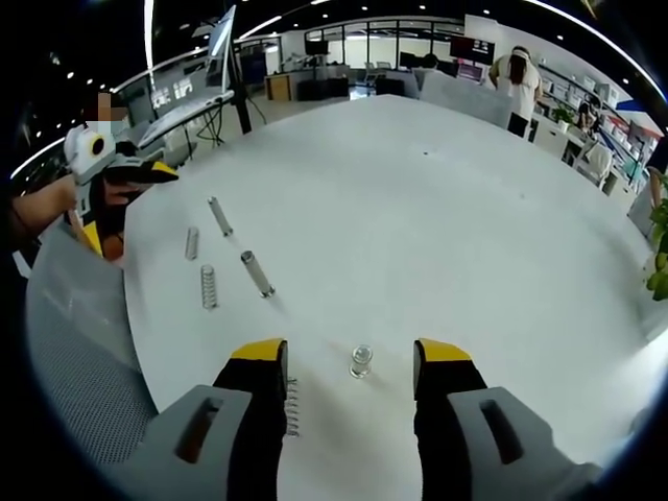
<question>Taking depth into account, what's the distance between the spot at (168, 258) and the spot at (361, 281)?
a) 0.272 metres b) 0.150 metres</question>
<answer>a</answer>
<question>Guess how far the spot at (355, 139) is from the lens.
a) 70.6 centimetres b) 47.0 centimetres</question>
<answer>b</answer>
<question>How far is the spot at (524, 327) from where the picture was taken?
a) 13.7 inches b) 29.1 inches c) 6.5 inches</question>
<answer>c</answer>
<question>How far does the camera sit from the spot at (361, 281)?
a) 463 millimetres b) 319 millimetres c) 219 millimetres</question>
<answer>c</answer>
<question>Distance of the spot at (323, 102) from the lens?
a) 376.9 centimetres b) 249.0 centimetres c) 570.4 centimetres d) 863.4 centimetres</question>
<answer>a</answer>
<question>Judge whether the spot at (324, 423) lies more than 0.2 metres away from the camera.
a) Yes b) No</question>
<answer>b</answer>
